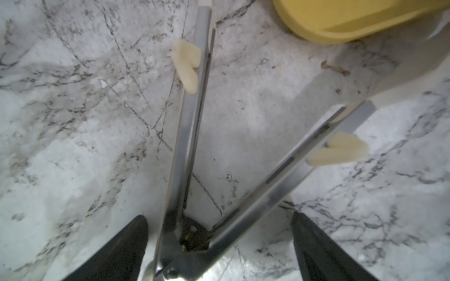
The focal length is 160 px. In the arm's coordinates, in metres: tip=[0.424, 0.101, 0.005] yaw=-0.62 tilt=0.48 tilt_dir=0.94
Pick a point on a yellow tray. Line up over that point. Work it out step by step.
Yellow tray: pixel (328, 21)
Where the gripper would land: (220, 226)
Error right in the image ≈ 0.061 m
Error up in the image ≈ 0.111 m
Image right, in the arm's axes = (cos(yaw), sin(yaw)) = (cos(-0.62), sin(-0.62)) = (0.814, -0.581)
Image up, in the arm's axes = (-sin(yaw), cos(yaw)) = (0.581, 0.814)
Move = error right · image right + error up · image up = 0.061 · (0.814, -0.581) + 0.111 · (0.581, 0.814) = (0.114, 0.055) m
Target = tip + move = (0.424, 0.101) + (0.114, 0.055) = (0.538, 0.156) m
Distance to move = √(0.114² + 0.055²) = 0.127 m
Lined up to begin with (within 0.02 m)? 0.127 ≥ 0.02, so no
